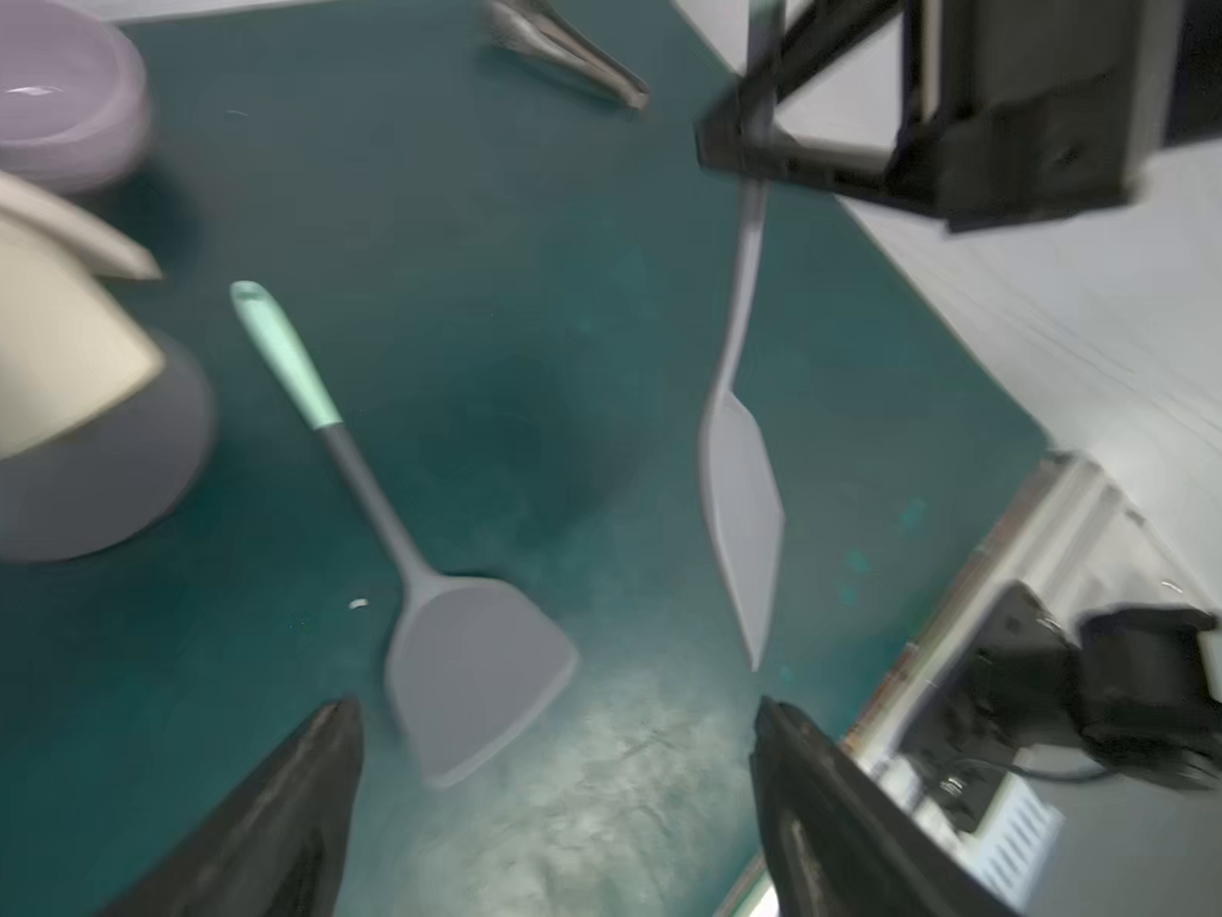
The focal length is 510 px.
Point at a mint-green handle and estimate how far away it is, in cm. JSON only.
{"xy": [262, 316], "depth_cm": 33.7}
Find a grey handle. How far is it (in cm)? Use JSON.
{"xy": [415, 571], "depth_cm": 30.9}
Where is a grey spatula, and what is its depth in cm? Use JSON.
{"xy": [481, 660], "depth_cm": 28.6}
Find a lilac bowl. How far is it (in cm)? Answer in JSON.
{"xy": [23, 68], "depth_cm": 32.0}
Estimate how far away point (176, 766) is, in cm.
25.3
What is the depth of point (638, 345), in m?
0.421
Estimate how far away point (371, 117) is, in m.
0.430
